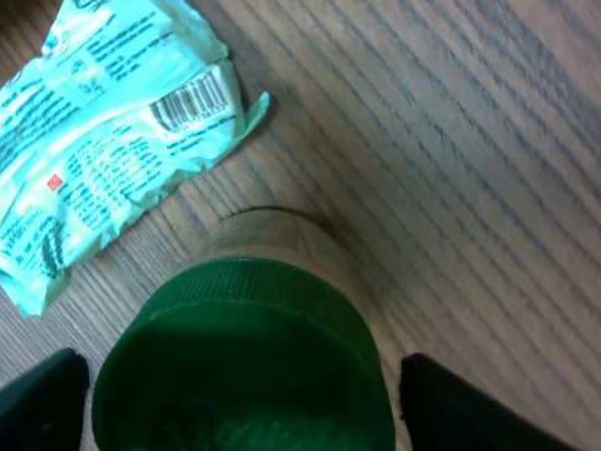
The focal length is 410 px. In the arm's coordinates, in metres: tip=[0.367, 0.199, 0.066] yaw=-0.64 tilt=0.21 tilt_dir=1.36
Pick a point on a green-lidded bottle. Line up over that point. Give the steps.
Green-lidded bottle: pixel (241, 370)
Where the gripper would land: (252, 373)
Gap right in the picture: about -0.001 m
Gap up in the picture: about 0.009 m
Picture right, in the arm's axes = (cos(yaw), sin(yaw)) = (cos(-0.64), sin(-0.64)) = (0.802, -0.597)
Picture up, in the arm's axes = (-sin(yaw), cos(yaw)) = (0.597, 0.802)
Move = gap right * picture right + gap up * picture up = -0.001 * (0.802, -0.597) + 0.009 * (0.597, 0.802) = (0.005, 0.008) m
Goal = tip + move = (0.367, 0.199) + (0.005, 0.008) = (0.372, 0.207) m
Distance to move = sqrt(0.005^2 + 0.008^2) = 0.009 m
Lined up already (within 0.02 m)? 0.009 < 0.02, so yes
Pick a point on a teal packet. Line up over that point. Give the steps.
Teal packet: pixel (115, 118)
Where the gripper would land: (252, 373)
Gap right in the picture: about -0.050 m
Gap up in the picture: about 0.059 m
Picture right, in the arm's axes = (cos(yaw), sin(yaw)) = (cos(-0.64), sin(-0.64)) = (0.802, -0.597)
Picture up, in the arm's axes = (-sin(yaw), cos(yaw)) = (0.597, 0.802)
Move = gap right * picture right + gap up * picture up = -0.050 * (0.802, -0.597) + 0.059 * (0.597, 0.802) = (-0.005, 0.077) m
Goal = tip + move = (0.367, 0.199) + (-0.005, 0.077) = (0.362, 0.276) m
Distance to move = sqrt((-0.005)^2 + 0.077^2) = 0.077 m
Lined up already (within 0.02 m)? 0.077 >= 0.02, so no
